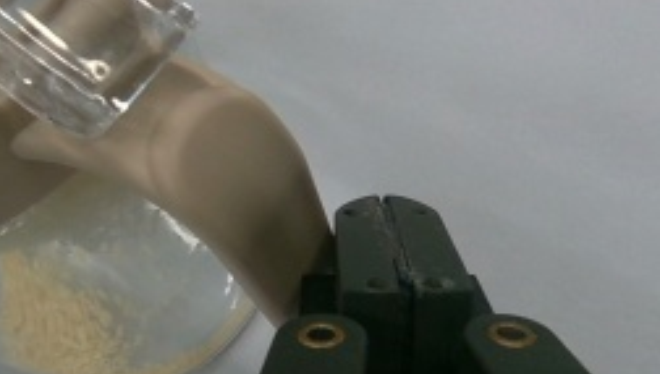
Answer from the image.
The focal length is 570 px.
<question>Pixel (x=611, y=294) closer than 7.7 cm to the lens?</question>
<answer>No</answer>
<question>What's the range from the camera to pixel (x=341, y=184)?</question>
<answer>16.7 cm</answer>
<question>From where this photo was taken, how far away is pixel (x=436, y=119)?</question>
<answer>17.4 cm</answer>
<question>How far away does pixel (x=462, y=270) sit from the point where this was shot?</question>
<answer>8.0 cm</answer>
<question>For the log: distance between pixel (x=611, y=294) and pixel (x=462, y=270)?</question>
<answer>7.7 cm</answer>
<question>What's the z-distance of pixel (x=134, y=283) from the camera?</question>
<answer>15.8 cm</answer>
